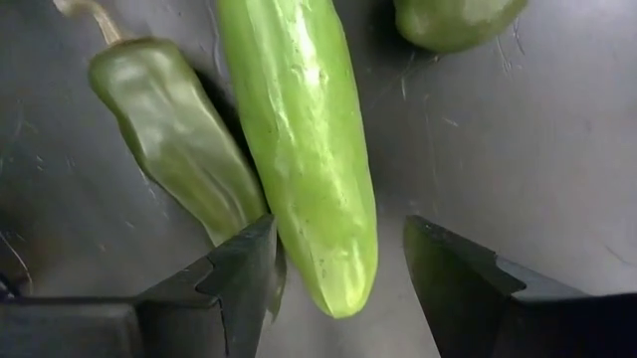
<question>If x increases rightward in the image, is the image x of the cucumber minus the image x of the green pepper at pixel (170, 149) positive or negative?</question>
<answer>Positive</answer>
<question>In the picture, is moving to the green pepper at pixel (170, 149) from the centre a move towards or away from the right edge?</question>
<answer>Away from</answer>
